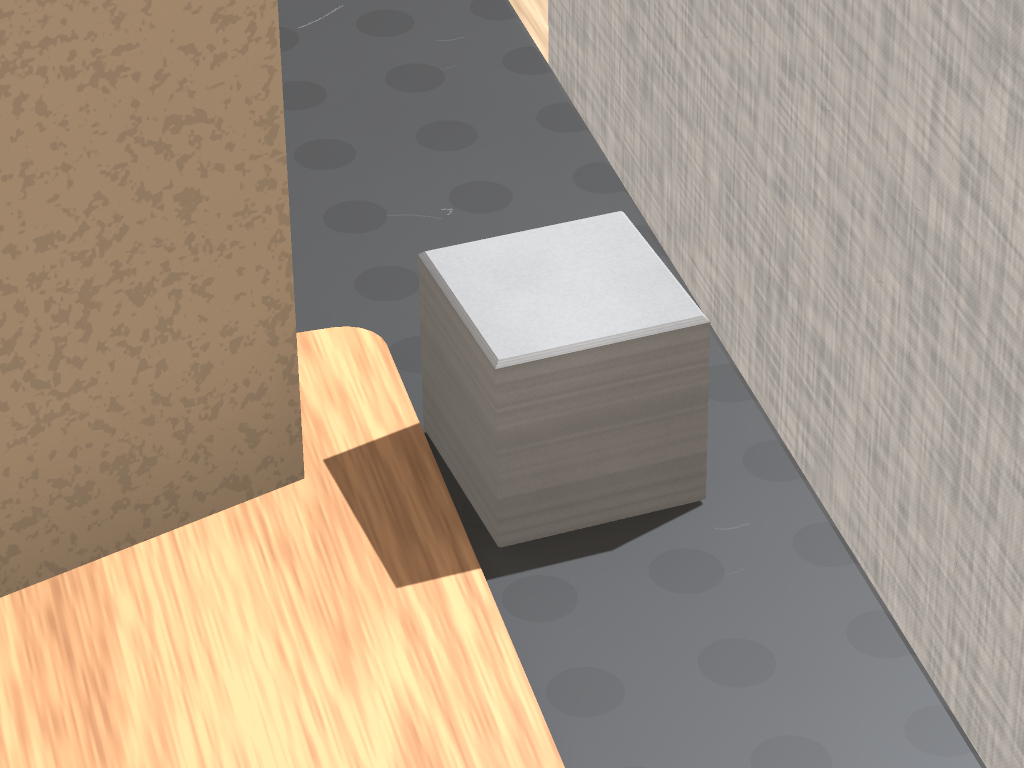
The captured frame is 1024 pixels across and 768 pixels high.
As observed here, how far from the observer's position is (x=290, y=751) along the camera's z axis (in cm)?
61.0

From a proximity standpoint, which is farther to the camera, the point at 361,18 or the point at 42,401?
the point at 361,18

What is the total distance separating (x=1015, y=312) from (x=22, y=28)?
2.113 ft

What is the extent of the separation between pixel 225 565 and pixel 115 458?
3.0 cm

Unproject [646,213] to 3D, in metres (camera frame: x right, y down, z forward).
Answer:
(0.065, -0.082, 1.616)

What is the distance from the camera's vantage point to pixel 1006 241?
3.854 ft

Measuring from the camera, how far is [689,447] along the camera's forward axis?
2.189 feet

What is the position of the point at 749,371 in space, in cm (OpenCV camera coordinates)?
(10.6, -0.6, 149.6)

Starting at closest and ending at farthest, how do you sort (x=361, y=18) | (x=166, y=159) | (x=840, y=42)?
(x=166, y=159)
(x=361, y=18)
(x=840, y=42)

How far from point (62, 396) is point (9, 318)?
0.075 feet

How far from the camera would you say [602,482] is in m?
0.664

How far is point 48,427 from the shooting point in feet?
2.086

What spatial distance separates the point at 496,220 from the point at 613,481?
121 millimetres

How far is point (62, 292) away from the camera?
623 millimetres

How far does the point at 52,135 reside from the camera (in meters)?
0.605

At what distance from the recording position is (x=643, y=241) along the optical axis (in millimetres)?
675

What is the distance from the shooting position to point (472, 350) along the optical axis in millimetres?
652

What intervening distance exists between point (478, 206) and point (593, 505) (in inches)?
5.04

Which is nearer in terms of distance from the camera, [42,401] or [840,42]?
[42,401]

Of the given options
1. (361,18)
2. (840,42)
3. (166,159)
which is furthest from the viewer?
(840,42)

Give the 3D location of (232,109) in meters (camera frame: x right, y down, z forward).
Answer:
(-0.052, -0.051, 0.626)
